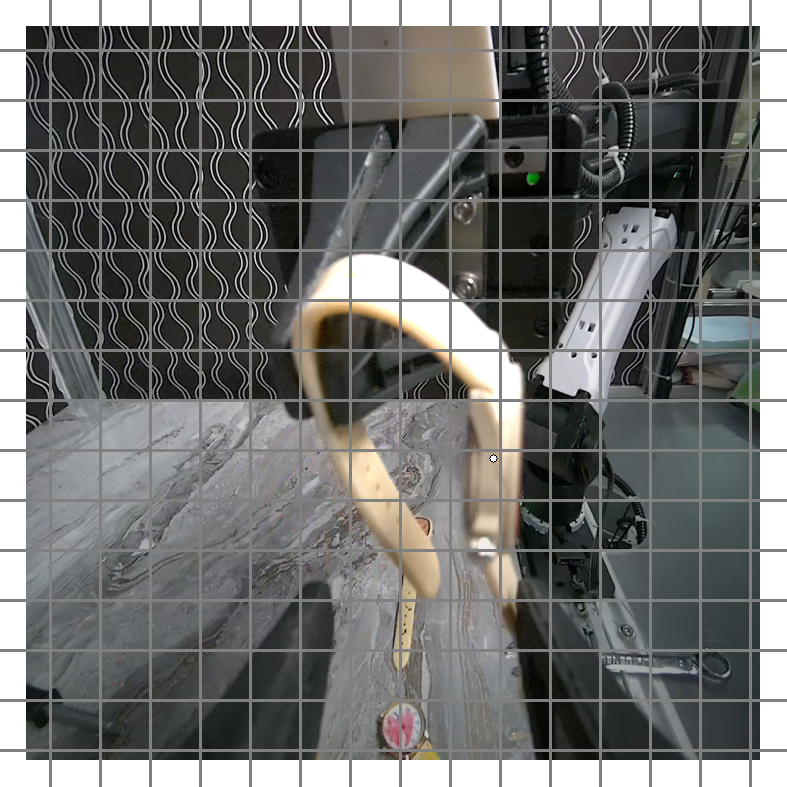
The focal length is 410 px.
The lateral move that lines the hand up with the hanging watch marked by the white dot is 0.9 centimetres right.
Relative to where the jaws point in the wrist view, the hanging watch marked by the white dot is 5.2 centimetres up.
